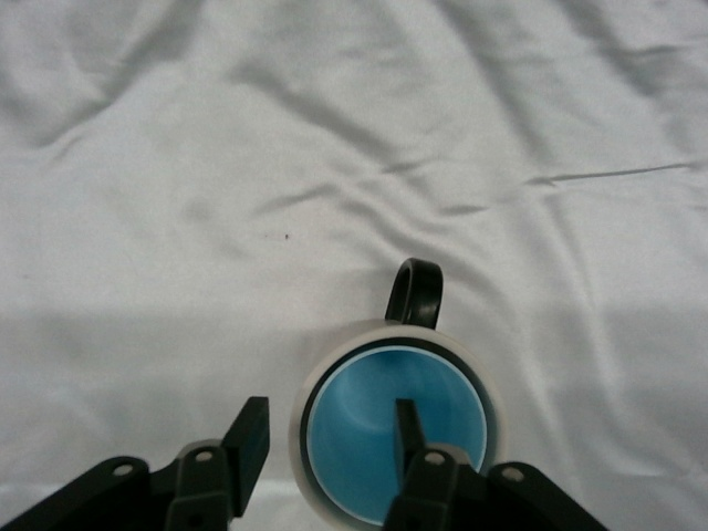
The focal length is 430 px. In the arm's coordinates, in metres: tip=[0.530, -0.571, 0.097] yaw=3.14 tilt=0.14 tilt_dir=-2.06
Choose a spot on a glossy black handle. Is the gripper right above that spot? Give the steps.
Glossy black handle: at (416, 292)
Where the gripper would land: (330, 407)
Gap right in the picture ≈ 0.041 m
Gap up in the picture ≈ 0.052 m
Picture right, in the arm's axes = (cos(yaw), sin(yaw)) = (cos(3.14), sin(3.14)) = (-1.000, 0.002)
Picture up, in the arm's axes = (-sin(yaw), cos(yaw)) = (-0.002, -1.000)
Move = gap right × picture right + gap up × picture up = 0.041 × (-1.000, 0.002) + 0.052 × (-0.002, -1.000) = (-0.041, -0.052) m
Target = tip + move = (0.530, -0.571) + (-0.041, -0.052) = (0.489, -0.623) m
Distance to move = √((-0.041)² + (-0.052)²) = 0.066 m
Lined up (within 0.02 m)? 0.066 ≥ 0.02, so no
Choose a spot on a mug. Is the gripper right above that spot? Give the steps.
Mug: at (345, 454)
Where the gripper would land: (330, 407)
Gap right in the picture ≈ 0.006 m
Gap up in the picture ≈ -0.023 m
Picture right, in the arm's axes = (cos(yaw), sin(yaw)) = (cos(3.14), sin(3.14)) = (-1.000, 0.002)
Picture up, in the arm's axes = (-sin(yaw), cos(yaw)) = (-0.002, -1.000)
Move = gap right × picture right + gap up × picture up = 0.006 × (-1.000, 0.002) + (-0.023) × (-0.002, -1.000) = (-0.006, 0.023) m
Target = tip + move = (0.530, -0.571) + (-0.006, 0.023) = (0.524, -0.548) m
Distance to move = √((-0.006)² + 0.023²) = 0.024 m
Lined up (within 0.02 m)? 0.024 ≥ 0.02, so no
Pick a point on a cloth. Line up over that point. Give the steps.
Cloth: at (227, 170)
Where the gripper would land: (330, 407)
Gap right in the picture ≈ -0.061 m
Gap up in the picture ≈ 0.128 m
Picture right, in the arm's axes = (cos(yaw), sin(yaw)) = (cos(3.14), sin(3.14)) = (-1.000, 0.002)
Picture up, in the arm's axes = (-sin(yaw), cos(yaw)) = (-0.002, -1.000)
Move = gap right × picture right + gap up × picture up = -0.061 × (-1.000, 0.002) + 0.128 × (-0.002, -1.000) = (0.061, -0.128) m
Target = tip + move = (0.530, -0.571) + (0.061, -0.128) = (0.591, -0.699) m
Distance to move = √(0.061² + (-0.128)²) = 0.142 m
Lined up to begin with (within 0.02 m)? 0.142 ≥ 0.02, so no
